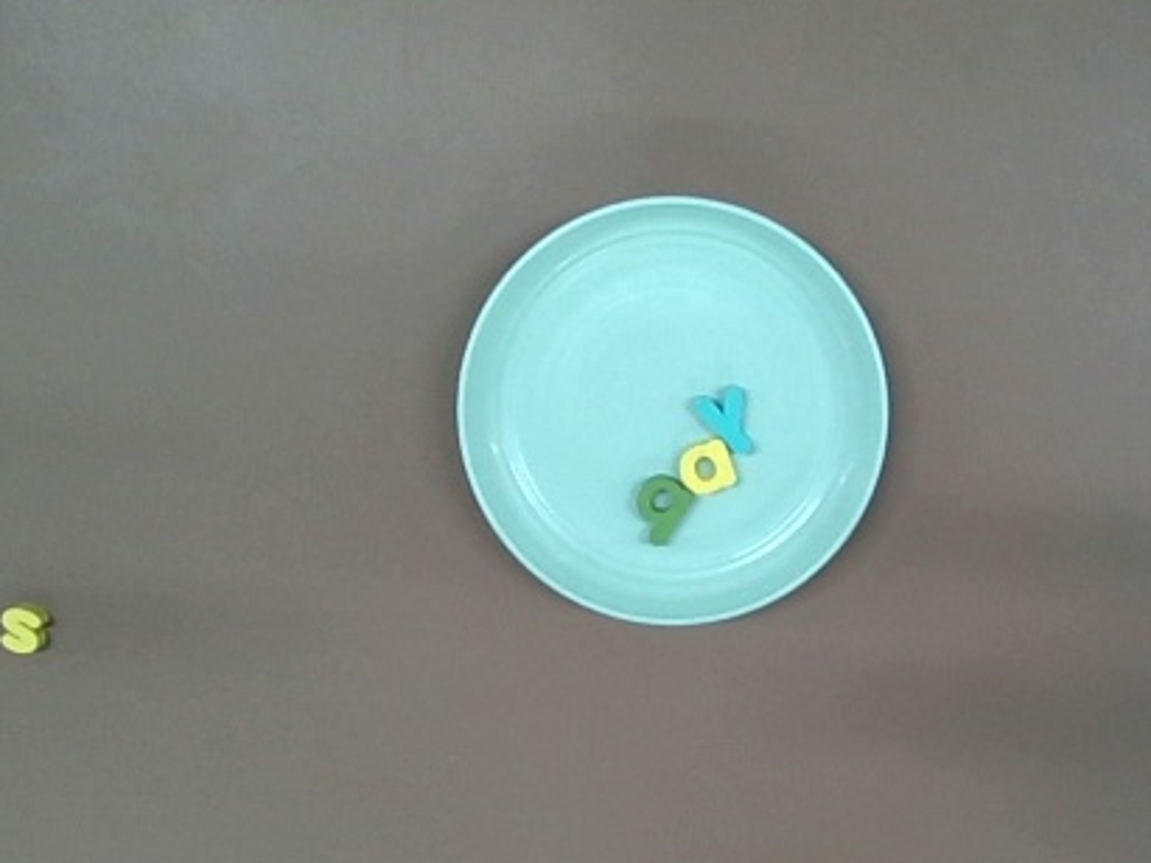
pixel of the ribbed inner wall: no ribbed inner wall in view
green plate (x, y): (553, 404)
